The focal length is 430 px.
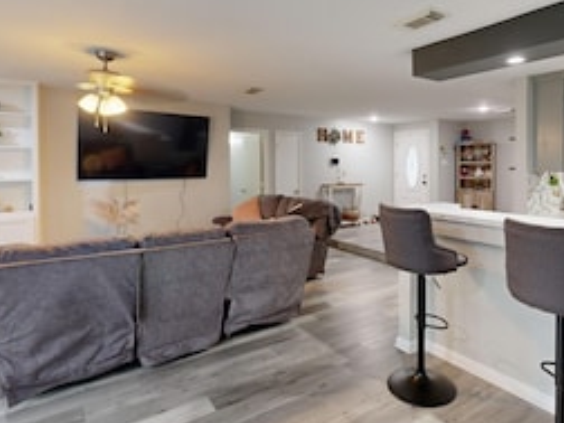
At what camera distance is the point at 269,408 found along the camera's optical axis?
2497mm

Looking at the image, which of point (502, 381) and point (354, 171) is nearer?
point (502, 381)

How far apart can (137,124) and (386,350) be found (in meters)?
4.36

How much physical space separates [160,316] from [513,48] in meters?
2.84

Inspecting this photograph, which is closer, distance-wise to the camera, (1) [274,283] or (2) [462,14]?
(2) [462,14]

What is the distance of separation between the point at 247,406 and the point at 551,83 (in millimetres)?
3599

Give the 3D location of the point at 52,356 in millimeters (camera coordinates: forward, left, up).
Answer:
(2767, 1243, -795)

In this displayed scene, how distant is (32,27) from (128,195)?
3357mm

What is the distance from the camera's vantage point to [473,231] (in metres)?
2.48

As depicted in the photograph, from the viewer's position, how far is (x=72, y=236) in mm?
5872

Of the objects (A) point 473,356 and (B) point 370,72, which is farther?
(B) point 370,72

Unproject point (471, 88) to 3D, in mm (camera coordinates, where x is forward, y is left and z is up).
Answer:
(4675, -2321, 1491)

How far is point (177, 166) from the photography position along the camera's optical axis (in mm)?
6269

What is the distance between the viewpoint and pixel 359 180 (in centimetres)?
885

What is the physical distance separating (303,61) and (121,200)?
3.51 meters

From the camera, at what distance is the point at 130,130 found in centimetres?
580

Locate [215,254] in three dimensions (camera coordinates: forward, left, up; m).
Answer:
(3.11, 0.39, -0.26)

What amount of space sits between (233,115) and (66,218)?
2981mm

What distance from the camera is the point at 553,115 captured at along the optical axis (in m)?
3.52

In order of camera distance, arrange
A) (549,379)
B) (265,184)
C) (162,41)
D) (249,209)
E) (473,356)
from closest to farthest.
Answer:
1. (549,379)
2. (473,356)
3. (162,41)
4. (249,209)
5. (265,184)

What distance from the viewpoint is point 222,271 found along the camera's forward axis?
317cm

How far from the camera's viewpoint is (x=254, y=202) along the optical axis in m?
6.44

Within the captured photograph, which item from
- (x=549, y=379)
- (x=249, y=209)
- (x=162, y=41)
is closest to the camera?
(x=549, y=379)
